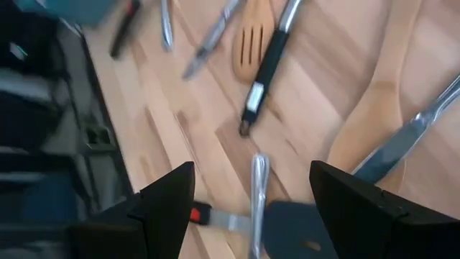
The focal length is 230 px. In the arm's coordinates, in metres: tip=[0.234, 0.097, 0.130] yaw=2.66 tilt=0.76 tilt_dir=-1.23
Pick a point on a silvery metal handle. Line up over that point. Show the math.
Silvery metal handle: pixel (261, 162)
Where the gripper would land: (329, 165)
Offset right in the image ≈ -0.071 m
Offset up in the image ≈ 0.001 m
Image right, in the arm's axes = (cos(yaw), sin(yaw)) = (cos(2.66), sin(2.66)) = (-0.886, 0.463)
Image up, in the arm's axes = (-sin(yaw), cos(yaw)) = (-0.463, -0.886)
Move = offset right * image right + offset up * image up = -0.071 * (-0.886, 0.463) + 0.001 * (-0.463, -0.886) = (0.062, -0.034) m
Goal = tip + move = (0.234, 0.097) + (0.062, -0.034) = (0.296, 0.063) m
Length of the move = sqrt(0.062^2 + (-0.034)^2) = 0.071 m
Lined up already (within 0.02 m)? 0.071 >= 0.02, so no
